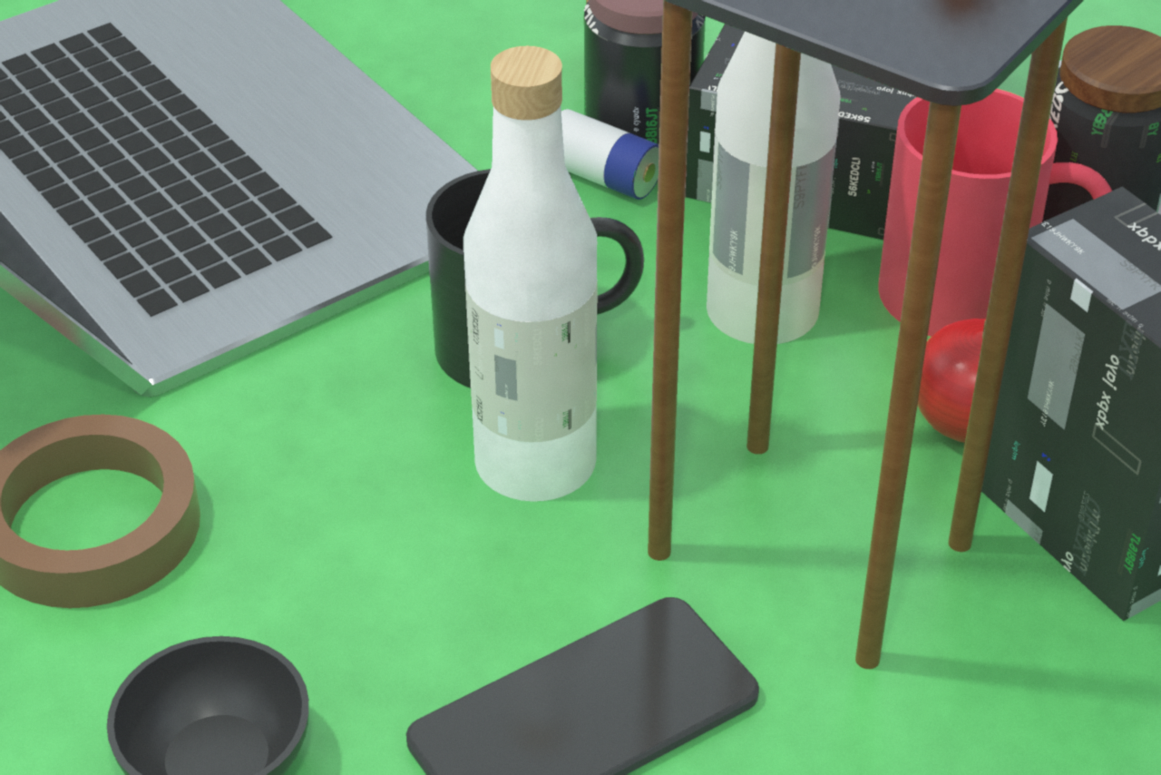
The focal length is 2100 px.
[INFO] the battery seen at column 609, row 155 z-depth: 117 centimetres.
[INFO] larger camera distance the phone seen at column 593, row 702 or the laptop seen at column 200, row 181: The laptop.
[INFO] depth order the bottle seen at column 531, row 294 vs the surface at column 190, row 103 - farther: The surface at column 190, row 103.
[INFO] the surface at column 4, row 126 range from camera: 122 centimetres.
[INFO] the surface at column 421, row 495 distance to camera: 102 centimetres.
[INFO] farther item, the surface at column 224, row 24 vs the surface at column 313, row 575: The surface at column 224, row 24.
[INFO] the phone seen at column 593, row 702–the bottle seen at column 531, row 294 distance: 18 centimetres.
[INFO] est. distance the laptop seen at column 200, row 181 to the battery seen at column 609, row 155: 23 centimetres.
